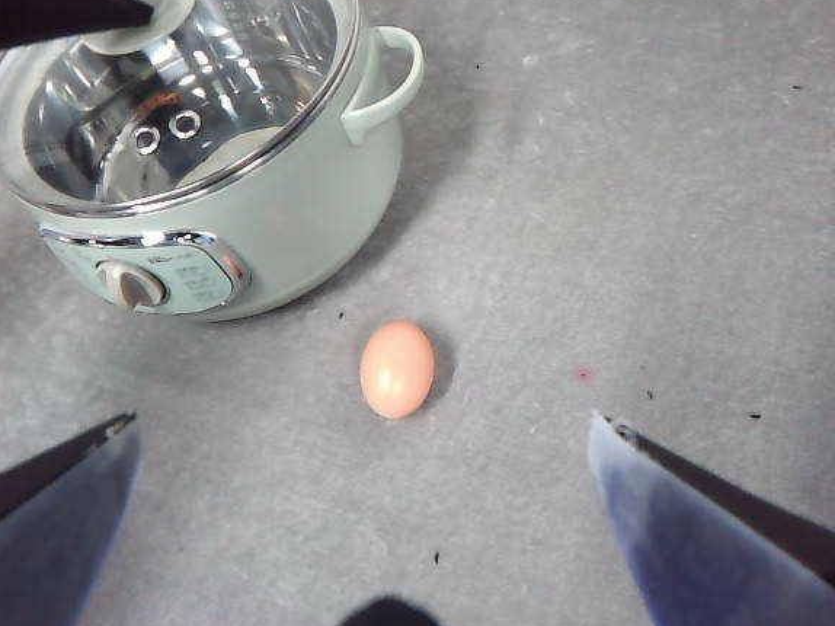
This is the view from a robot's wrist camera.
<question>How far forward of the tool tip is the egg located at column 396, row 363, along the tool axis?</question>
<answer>about 21.9 centimeters</answer>
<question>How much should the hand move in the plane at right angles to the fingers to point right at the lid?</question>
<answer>18.1 centimeters to the left, then 2.4 centimeters up</answer>
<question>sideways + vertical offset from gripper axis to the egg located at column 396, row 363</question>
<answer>0.9 centimeters to the right, then 9.4 centimeters down</answer>
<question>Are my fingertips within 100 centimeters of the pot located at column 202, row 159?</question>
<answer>yes</answer>
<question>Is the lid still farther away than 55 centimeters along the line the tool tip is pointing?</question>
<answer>no</answer>
